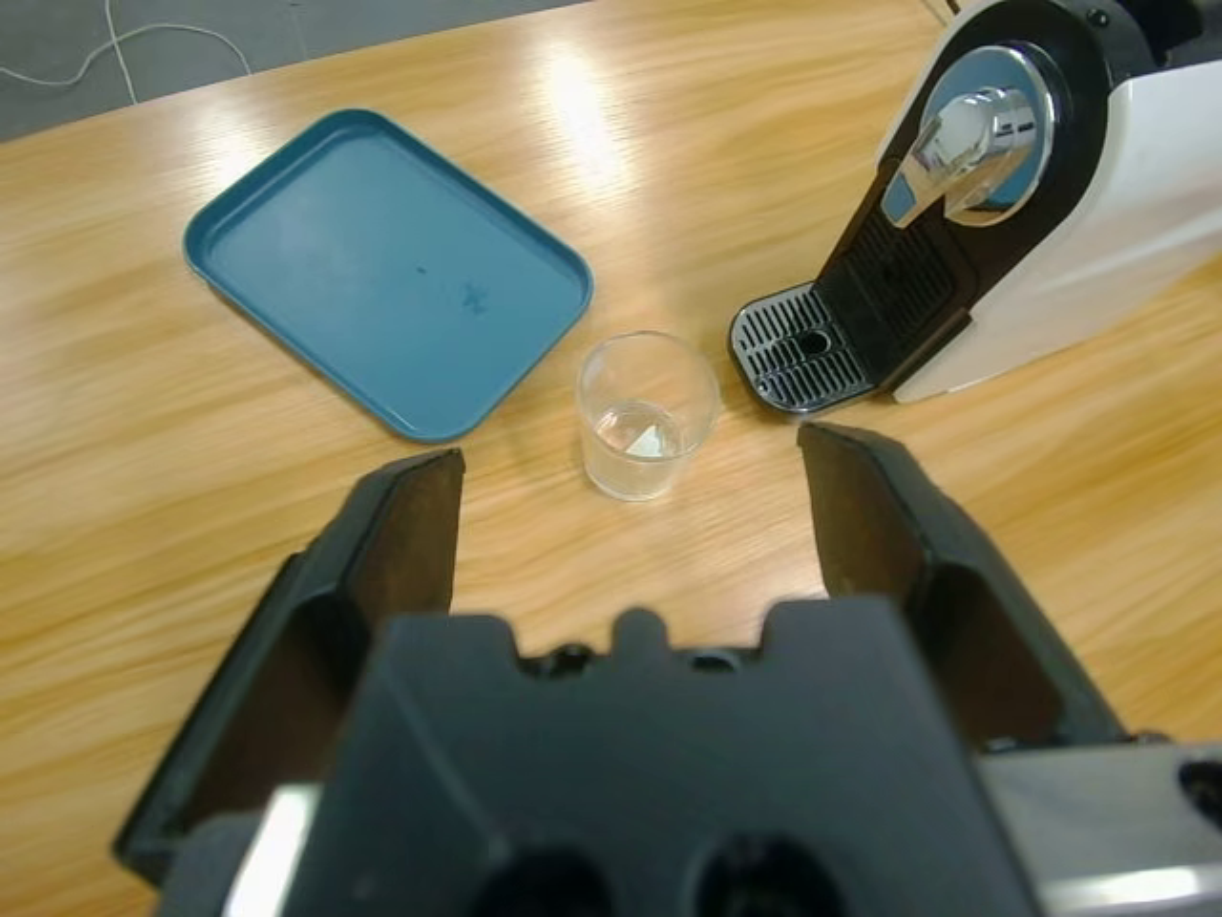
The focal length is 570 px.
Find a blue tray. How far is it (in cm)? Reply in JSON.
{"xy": [392, 272], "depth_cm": 37.9}
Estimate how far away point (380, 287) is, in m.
0.375
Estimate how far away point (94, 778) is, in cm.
28.4
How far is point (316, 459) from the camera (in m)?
0.341
